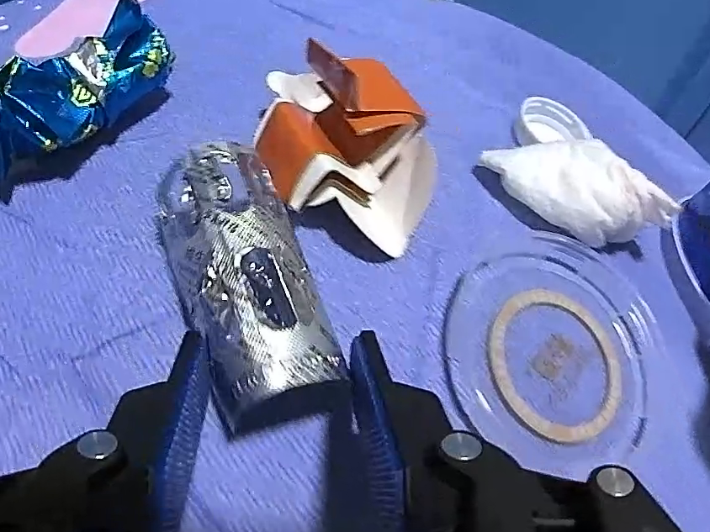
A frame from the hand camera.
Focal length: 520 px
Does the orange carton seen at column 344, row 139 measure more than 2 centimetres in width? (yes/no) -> Yes.
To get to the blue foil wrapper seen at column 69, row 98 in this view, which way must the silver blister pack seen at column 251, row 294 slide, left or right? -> left
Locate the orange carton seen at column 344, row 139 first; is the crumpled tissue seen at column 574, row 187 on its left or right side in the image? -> right
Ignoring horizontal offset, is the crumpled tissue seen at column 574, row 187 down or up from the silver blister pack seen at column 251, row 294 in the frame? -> up
